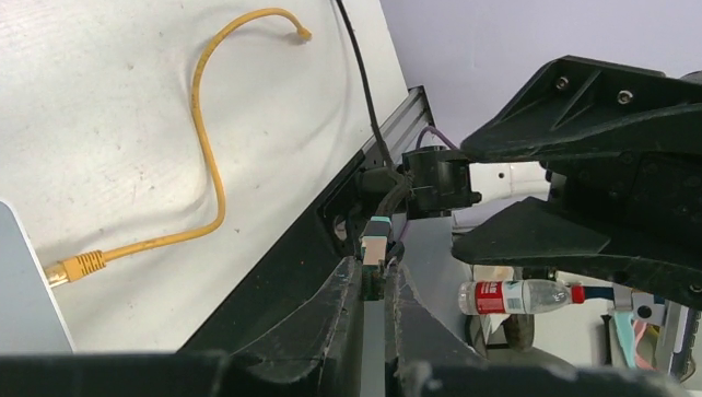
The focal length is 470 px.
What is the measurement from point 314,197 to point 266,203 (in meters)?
0.079

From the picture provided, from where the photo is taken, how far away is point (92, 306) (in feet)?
1.038

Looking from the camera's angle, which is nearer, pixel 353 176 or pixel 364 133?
pixel 353 176

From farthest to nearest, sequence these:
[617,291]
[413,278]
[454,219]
[454,219], [617,291], [413,278]

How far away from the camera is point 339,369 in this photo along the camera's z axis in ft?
0.247

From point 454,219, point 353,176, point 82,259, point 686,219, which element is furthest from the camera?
point 454,219

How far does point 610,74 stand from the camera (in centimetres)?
20.1

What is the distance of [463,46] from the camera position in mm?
770

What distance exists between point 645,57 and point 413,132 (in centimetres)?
36.4

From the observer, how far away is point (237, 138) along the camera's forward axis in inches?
17.60

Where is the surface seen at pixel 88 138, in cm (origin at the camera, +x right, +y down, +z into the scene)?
(-17.3, -3.9, 32.8)

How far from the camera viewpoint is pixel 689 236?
19.9 centimetres

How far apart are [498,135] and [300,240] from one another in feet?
1.113

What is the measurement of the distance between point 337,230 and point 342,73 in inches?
8.14

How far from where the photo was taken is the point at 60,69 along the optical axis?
31.8cm

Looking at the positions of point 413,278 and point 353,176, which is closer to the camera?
point 353,176

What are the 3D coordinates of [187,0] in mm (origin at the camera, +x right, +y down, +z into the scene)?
(-136, -166, 414)

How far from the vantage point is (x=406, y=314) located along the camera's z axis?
96mm

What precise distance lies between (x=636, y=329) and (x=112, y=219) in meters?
2.939

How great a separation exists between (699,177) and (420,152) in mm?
350

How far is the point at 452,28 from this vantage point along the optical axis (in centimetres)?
76.3

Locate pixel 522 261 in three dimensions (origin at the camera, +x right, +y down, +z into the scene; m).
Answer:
(0.077, 0.029, 0.207)
